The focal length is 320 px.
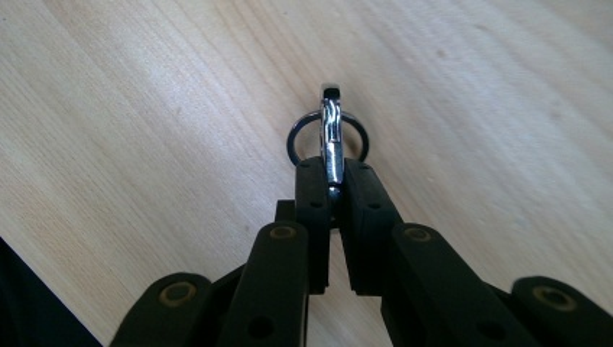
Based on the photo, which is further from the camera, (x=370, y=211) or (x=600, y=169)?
(x=600, y=169)

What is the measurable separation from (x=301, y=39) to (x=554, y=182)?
10.9 centimetres

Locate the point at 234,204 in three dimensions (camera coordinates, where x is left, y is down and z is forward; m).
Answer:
(0.029, 0.013, 0.130)

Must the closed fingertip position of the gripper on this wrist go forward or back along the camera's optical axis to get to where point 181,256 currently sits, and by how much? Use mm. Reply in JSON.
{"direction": "forward", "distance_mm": 24}

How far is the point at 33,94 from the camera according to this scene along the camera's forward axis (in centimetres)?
13.1

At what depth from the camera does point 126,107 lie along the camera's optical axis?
128 mm

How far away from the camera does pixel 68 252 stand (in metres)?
0.14

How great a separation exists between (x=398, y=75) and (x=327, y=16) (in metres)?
0.03

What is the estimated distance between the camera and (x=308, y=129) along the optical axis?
122mm

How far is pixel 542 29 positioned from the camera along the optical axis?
0.11 metres

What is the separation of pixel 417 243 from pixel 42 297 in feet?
0.59

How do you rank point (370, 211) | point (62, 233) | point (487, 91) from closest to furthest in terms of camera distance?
point (370, 211), point (487, 91), point (62, 233)

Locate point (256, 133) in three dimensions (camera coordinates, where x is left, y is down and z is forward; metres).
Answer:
(0.020, -0.016, 0.125)

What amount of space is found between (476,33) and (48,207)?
0.19 meters

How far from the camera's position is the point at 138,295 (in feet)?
0.47

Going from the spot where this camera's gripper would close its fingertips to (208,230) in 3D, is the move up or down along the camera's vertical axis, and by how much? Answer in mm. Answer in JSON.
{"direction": "down", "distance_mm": 18}

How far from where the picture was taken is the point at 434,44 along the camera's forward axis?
4.46 inches

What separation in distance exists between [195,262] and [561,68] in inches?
6.30

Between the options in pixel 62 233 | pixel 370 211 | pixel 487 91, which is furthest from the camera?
pixel 62 233

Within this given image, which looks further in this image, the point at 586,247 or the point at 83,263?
the point at 83,263

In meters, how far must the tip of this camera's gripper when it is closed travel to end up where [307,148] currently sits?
0.02

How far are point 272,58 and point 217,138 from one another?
38 millimetres

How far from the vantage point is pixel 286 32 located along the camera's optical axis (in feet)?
0.39

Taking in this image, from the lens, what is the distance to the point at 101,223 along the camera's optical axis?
137mm

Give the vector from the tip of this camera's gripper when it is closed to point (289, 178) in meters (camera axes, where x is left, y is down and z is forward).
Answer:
(0.015, -0.004, 0.014)

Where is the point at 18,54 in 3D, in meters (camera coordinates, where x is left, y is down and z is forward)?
(0.119, -0.049, 0.129)

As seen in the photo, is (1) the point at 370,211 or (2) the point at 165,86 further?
(2) the point at 165,86
